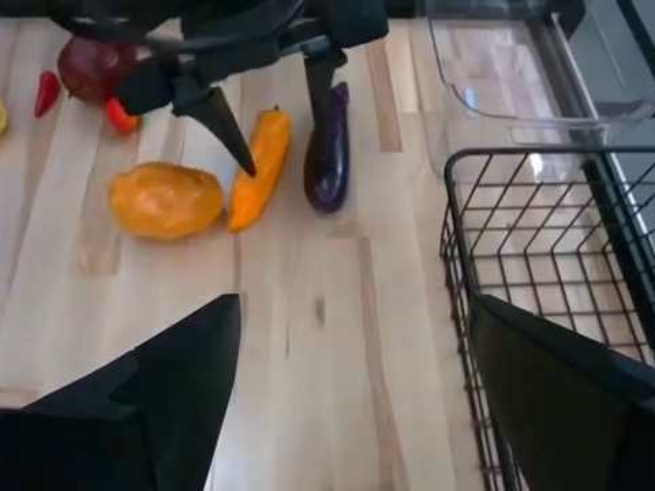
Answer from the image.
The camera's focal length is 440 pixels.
- Which is farther from the spot the photo was taken from, the spot at column 169, row 292 or the spot at column 143, row 93?
- the spot at column 169, row 292
- Depth reading at the spot at column 365, row 168? (Unit: metres)
- approximately 0.439 m
- Guess how far the spot at column 344, row 255 is from the lens. (Unit: metres)
- approximately 0.396 m
- What's the depth to the spot at column 251, row 319? (Unit: metres)
- approximately 0.366 m
- Estimate, in the real 3D scene, the distance from the spot at column 344, row 255 to the spot at column 365, row 168. (Unit: metres)
- approximately 0.098 m
- Is the spot at column 227, row 273 out past 0.2 m from the camera? True or false?
- true
- The spot at column 251, row 319 to the spot at column 143, row 93, how far? (Unit: metres)
- approximately 0.189 m
